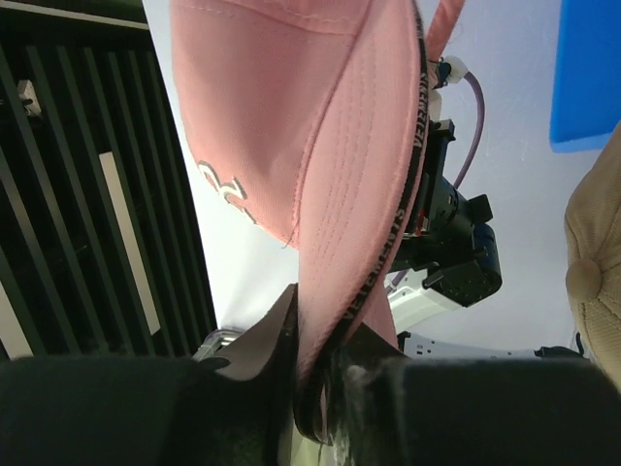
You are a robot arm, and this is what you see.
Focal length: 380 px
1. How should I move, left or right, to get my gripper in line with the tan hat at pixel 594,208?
Right.
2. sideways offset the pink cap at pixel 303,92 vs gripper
0.004 metres left.
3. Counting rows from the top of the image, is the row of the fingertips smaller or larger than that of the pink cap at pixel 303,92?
Larger.
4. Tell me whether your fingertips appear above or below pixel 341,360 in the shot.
Above.
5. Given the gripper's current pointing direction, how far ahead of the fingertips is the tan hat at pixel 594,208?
0.026 metres.
